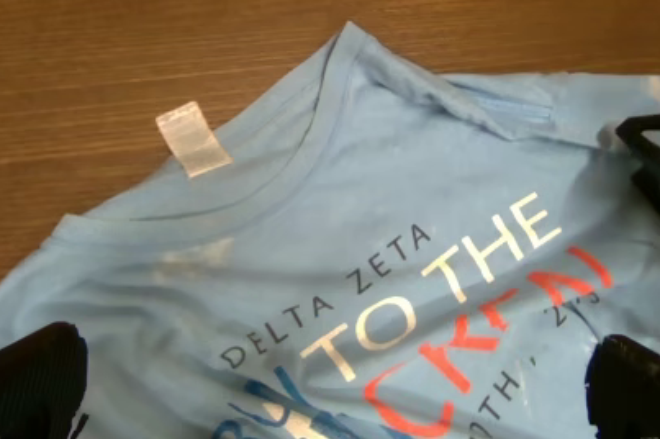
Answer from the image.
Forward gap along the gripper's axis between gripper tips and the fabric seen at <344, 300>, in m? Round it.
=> 0.18 meters in the pointing direction.
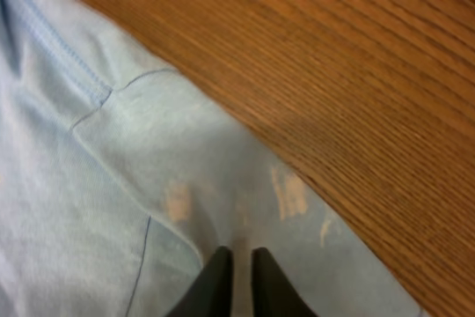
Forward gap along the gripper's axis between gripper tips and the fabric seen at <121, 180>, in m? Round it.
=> 0.04 meters in the pointing direction.
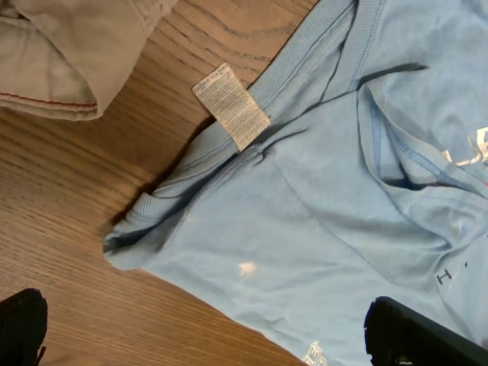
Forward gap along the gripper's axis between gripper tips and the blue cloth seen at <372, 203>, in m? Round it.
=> 0.15 meters in the pointing direction.
